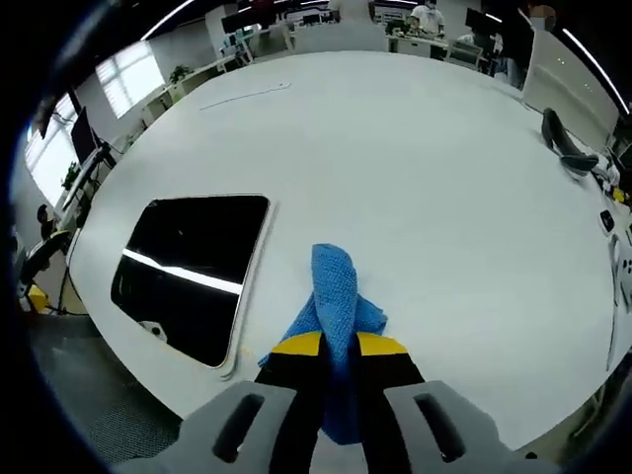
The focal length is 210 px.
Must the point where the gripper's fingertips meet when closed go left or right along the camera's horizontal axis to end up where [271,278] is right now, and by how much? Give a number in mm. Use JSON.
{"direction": "left", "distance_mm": 54}

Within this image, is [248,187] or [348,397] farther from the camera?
[248,187]

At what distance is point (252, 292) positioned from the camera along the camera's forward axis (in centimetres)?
14.8

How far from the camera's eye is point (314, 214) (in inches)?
7.11

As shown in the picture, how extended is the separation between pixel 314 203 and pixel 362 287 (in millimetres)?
88

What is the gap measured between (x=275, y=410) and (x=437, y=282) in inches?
5.38

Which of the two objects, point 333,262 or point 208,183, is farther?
point 208,183

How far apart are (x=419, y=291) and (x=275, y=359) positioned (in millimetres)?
109

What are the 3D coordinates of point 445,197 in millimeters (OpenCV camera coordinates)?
(117, -42, 177)

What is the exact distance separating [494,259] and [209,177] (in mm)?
333

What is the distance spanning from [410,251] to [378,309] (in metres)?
0.058

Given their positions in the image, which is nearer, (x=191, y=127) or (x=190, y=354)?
(x=190, y=354)

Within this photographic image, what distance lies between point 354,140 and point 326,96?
0.183 m

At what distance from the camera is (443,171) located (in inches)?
7.69

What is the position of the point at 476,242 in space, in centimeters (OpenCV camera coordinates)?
(13.2, 0.2, 14.9)

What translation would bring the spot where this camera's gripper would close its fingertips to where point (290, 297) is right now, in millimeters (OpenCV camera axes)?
(-37, -14, 17)

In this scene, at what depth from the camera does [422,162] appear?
0.671 ft

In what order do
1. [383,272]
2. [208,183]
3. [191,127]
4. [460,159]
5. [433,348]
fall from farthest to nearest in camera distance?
[191,127]
[208,183]
[460,159]
[383,272]
[433,348]

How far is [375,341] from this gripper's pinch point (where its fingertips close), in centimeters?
3.9

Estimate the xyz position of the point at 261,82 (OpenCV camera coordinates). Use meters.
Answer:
(-0.199, -0.478, 0.471)

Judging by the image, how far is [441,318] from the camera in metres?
0.124

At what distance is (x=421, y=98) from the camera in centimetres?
30.9

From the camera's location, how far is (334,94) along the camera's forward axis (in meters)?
0.332

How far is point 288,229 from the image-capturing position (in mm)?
176

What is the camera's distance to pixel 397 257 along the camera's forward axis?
15.2cm

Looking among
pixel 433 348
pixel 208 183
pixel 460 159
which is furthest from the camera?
pixel 208 183

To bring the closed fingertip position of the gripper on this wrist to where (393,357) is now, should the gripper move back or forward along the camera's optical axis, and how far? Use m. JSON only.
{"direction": "back", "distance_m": 0.052}
